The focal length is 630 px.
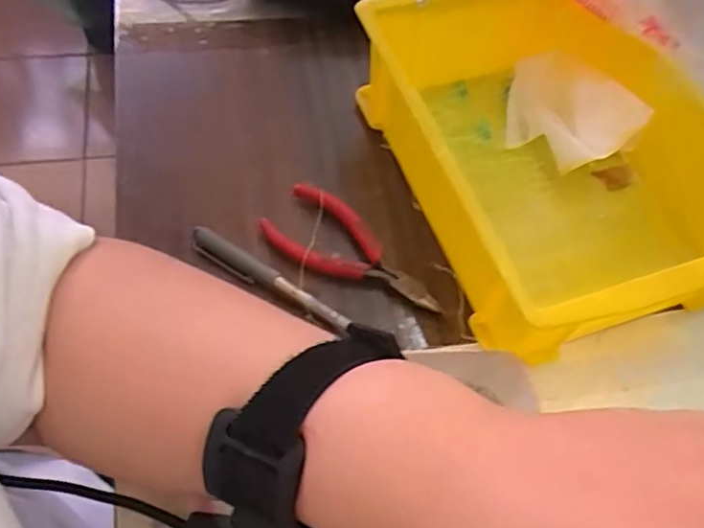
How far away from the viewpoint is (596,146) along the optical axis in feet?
1.314

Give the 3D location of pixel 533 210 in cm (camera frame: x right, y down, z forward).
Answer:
(12.0, -3.5, 41.7)

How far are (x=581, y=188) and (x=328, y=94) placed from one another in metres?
0.191

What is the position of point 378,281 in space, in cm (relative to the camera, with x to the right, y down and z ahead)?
(1.6, 1.1, 37.4)

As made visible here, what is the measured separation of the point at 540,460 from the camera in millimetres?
164

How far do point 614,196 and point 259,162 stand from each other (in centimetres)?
24.0

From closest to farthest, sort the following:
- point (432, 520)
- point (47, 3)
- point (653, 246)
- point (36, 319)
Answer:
point (432, 520)
point (36, 319)
point (653, 246)
point (47, 3)

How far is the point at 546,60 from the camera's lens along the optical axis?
1.473 ft

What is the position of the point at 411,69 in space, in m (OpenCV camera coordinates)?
(0.040, -0.130, 0.435)

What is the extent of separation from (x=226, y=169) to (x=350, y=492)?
12.01 inches

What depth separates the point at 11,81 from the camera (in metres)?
1.556

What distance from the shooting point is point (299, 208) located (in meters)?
0.404

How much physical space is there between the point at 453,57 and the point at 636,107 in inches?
4.89

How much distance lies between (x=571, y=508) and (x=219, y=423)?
10.7 centimetres

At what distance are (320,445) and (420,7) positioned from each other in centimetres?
31.8

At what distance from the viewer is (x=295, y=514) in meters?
0.191

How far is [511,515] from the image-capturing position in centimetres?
15.3

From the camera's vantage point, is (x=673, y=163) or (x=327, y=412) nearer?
(x=327, y=412)

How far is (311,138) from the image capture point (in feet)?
1.478

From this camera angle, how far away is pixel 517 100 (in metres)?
0.448

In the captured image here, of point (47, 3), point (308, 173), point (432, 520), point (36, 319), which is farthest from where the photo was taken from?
point (47, 3)

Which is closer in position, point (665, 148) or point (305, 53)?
point (665, 148)
